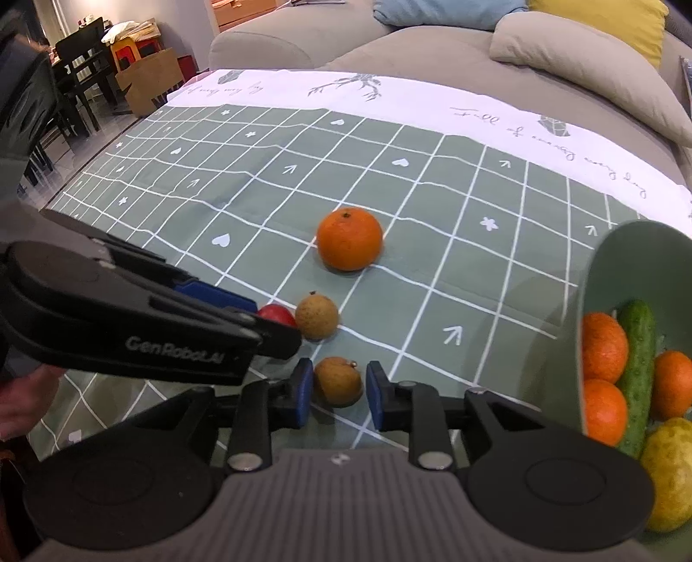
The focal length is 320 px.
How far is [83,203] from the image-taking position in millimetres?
341

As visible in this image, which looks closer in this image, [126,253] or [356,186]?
[126,253]

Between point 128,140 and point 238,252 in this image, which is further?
point 128,140

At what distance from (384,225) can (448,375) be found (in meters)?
0.122

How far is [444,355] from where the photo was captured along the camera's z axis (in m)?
0.184

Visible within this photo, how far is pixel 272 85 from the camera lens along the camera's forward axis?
441 mm

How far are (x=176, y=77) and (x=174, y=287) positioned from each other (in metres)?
1.933

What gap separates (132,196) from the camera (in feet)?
1.043

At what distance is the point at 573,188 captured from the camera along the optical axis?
25.3 centimetres

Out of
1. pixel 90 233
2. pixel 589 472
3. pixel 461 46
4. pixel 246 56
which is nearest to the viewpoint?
pixel 589 472

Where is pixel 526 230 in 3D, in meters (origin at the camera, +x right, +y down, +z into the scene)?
(0.149, -0.049, 0.228)

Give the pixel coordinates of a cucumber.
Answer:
(638, 372)

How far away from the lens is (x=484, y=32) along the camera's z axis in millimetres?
568

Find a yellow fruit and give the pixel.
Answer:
(671, 471)

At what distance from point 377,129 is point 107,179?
383 millimetres

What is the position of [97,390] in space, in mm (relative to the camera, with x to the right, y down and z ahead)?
(-184, 75, 186)

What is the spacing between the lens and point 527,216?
23.6 centimetres

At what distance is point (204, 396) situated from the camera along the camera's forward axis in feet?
0.284

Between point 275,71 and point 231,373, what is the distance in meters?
0.593
